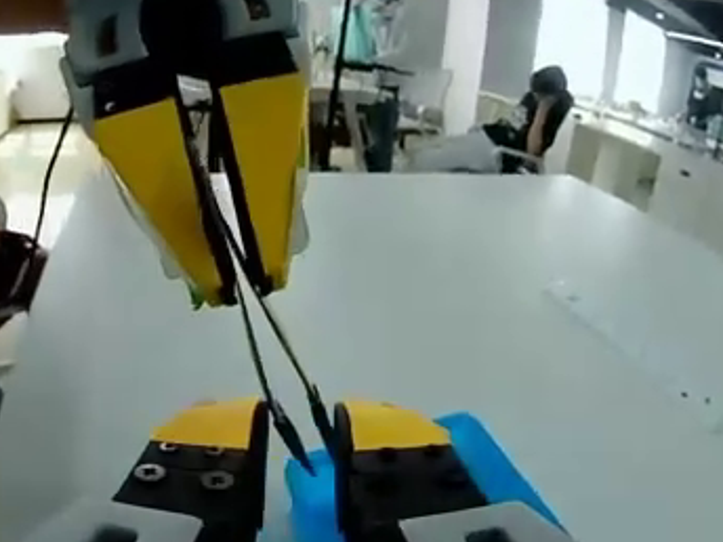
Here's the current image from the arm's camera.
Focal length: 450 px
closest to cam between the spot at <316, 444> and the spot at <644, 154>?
the spot at <316, 444>
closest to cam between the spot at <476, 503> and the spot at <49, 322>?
the spot at <476, 503>
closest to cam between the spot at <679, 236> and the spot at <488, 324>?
the spot at <488, 324>
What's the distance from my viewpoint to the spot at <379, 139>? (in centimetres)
~248.4 centimeters
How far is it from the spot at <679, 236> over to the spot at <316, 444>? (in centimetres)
~95.5 centimeters
